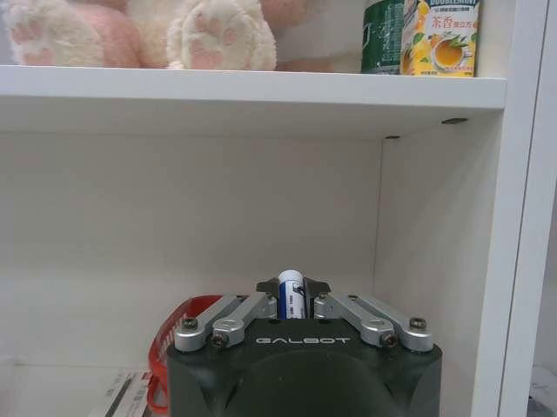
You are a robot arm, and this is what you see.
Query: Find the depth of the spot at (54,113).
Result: 271 mm.
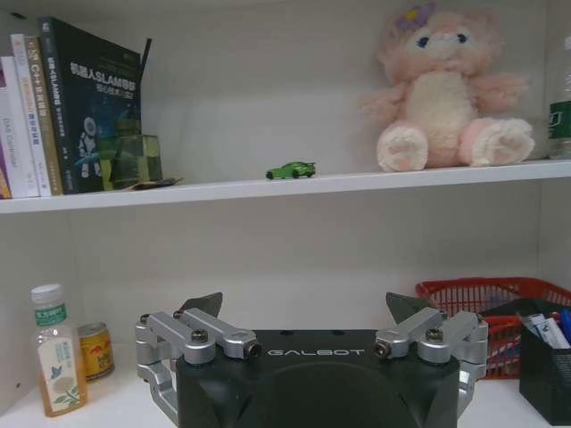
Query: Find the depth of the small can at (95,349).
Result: 631 mm.
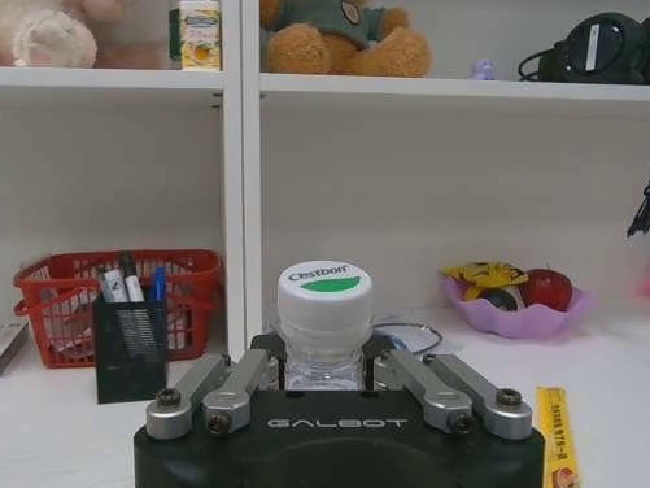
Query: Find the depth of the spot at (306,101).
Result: 647 mm.
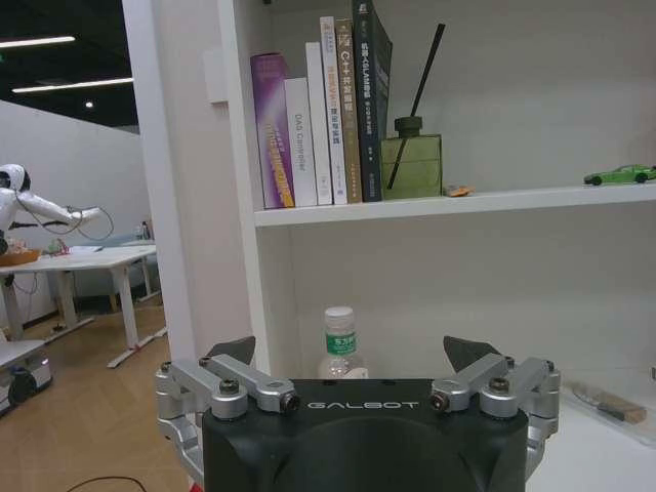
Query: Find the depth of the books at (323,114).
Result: 529 mm.
